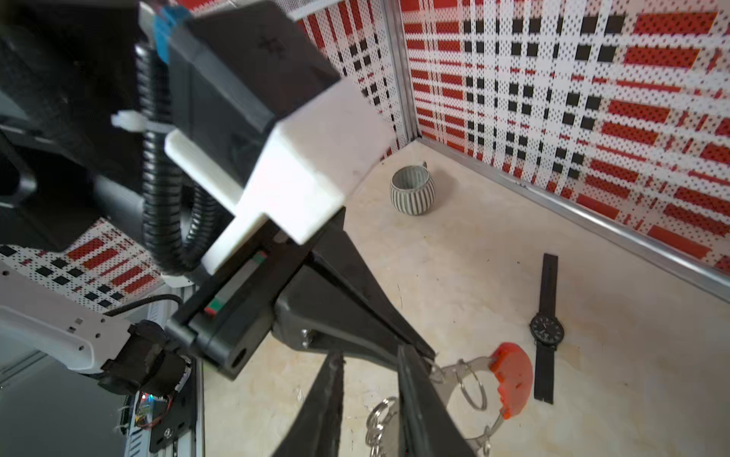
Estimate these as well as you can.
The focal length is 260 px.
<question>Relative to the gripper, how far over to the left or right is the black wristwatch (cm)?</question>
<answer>right 25.4</answer>
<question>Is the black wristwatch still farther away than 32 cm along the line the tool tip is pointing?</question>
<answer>no</answer>
